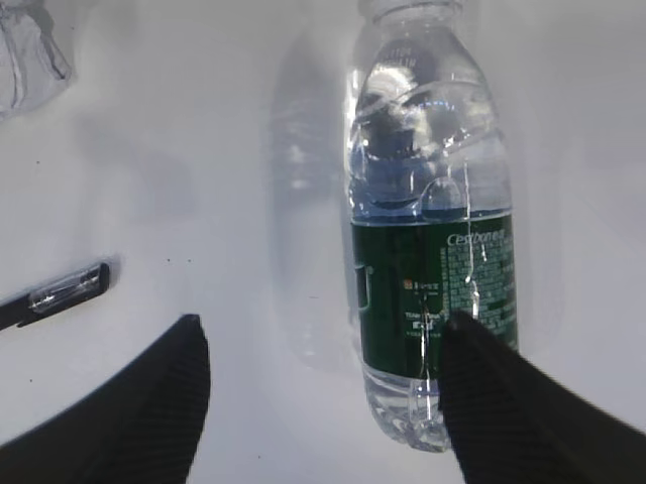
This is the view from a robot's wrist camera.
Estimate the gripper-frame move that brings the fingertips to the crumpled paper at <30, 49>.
You'd move 4.6 inches left, 2.1 inches up and 4.7 inches forward.
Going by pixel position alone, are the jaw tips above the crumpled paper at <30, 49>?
No.
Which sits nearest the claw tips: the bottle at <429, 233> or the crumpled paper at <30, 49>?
It would be the bottle.
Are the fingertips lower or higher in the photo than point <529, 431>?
The fingertips are higher in the photo.
